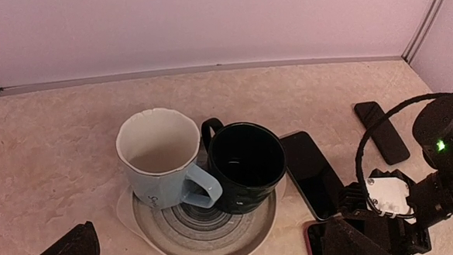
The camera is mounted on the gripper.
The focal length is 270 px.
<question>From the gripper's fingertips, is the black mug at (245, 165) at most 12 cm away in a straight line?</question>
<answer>no</answer>
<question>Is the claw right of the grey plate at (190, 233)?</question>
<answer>yes</answer>
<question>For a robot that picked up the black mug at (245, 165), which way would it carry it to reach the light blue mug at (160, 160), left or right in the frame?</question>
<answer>left</answer>
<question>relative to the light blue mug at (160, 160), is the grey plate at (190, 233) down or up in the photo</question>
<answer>down</answer>
